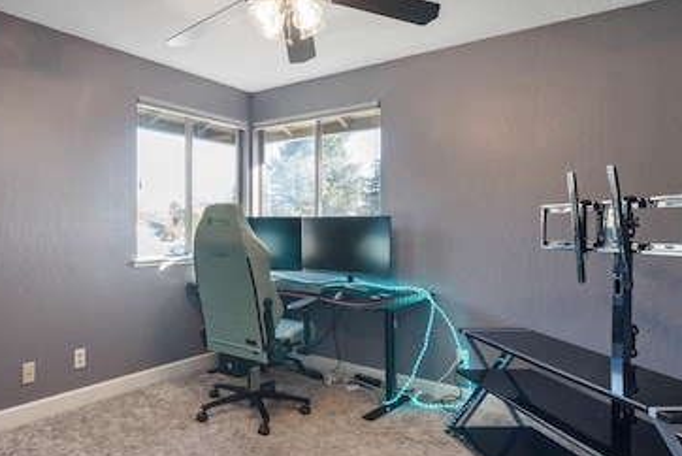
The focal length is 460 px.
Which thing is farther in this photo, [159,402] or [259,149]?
[259,149]

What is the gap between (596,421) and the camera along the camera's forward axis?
221cm

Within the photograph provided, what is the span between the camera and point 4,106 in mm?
2290

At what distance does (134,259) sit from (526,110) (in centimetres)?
276

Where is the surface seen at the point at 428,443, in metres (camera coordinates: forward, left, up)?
(2.65, -0.43, -1.16)

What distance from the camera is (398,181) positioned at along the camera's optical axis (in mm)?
3538

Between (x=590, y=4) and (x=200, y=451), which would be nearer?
(x=200, y=451)

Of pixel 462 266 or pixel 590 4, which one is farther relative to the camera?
pixel 462 266

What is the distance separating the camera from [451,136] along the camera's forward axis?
11.0ft

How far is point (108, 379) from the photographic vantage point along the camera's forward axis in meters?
2.87

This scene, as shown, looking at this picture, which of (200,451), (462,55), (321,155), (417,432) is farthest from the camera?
(321,155)

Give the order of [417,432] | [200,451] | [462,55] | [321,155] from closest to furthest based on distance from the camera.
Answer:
[200,451] → [417,432] → [462,55] → [321,155]

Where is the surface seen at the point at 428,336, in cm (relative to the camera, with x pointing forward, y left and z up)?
(340, -55, -75)

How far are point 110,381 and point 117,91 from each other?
2003mm

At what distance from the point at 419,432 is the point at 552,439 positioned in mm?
679

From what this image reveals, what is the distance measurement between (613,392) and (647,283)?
1.26m

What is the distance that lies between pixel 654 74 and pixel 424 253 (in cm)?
158

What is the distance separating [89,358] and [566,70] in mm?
3443

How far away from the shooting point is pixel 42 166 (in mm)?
2491

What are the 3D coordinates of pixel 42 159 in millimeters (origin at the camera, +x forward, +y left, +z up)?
(2489, 1829, 421)

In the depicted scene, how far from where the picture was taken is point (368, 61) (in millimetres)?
3522

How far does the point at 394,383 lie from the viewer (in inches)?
124

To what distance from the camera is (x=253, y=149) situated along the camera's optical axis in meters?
4.14
